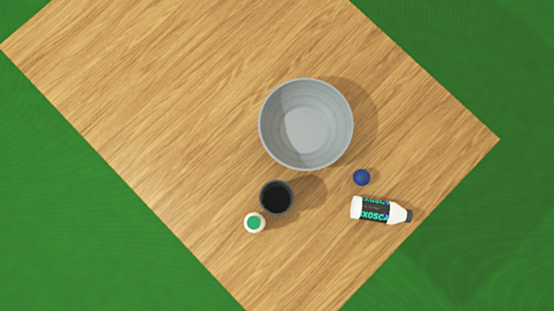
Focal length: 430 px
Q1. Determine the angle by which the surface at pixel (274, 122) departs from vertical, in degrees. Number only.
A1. 46

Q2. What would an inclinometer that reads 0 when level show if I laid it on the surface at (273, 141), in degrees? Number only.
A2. 48

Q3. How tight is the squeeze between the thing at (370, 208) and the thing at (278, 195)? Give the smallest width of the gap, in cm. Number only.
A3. 14

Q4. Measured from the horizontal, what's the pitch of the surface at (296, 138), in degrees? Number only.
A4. 0

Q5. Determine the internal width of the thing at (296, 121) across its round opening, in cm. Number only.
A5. 20

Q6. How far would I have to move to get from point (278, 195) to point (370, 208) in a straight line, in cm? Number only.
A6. 21

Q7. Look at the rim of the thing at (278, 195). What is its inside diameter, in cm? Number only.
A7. 7

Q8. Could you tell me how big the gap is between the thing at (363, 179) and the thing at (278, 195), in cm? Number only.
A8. 15

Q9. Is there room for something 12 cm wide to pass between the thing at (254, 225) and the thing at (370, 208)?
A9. yep

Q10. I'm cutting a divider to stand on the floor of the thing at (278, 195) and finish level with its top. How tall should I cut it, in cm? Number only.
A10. 9

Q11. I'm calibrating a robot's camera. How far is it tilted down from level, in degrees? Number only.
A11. 81

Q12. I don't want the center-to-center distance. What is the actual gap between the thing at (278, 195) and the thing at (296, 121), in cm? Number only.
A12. 3

